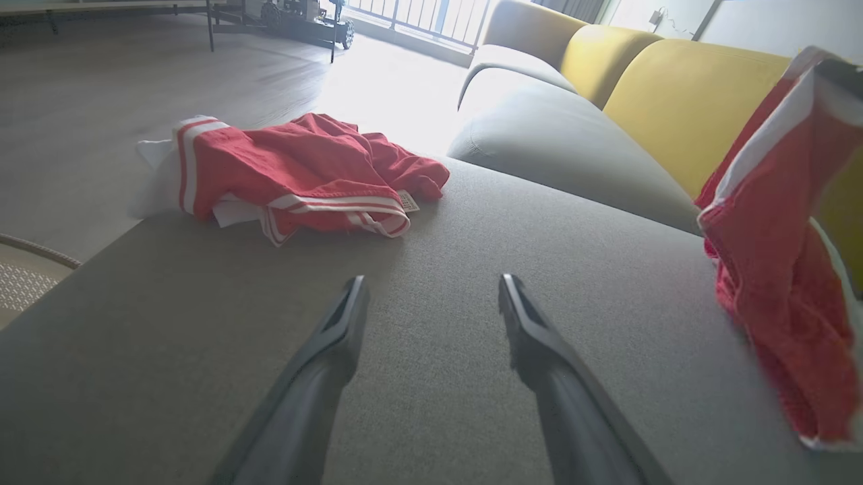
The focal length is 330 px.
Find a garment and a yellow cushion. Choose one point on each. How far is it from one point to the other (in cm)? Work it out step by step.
Garment: at (294, 174), depth ≈ 24.8 cm
Yellow cushion: at (603, 48), depth ≈ 164.0 cm
Gap in the image plane ≈ 140.3 cm
Depth gap = 164.0 − 24.8 = 139.2 cm
Straight-line distance = √(gap in the image plane² + depth gap²) = √(140.3² + 139.2²) = 197.6 cm
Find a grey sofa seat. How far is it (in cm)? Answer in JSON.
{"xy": [534, 133], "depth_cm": 71.1}
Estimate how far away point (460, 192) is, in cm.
36.7
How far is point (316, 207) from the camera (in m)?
0.223
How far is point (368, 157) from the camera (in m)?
0.296
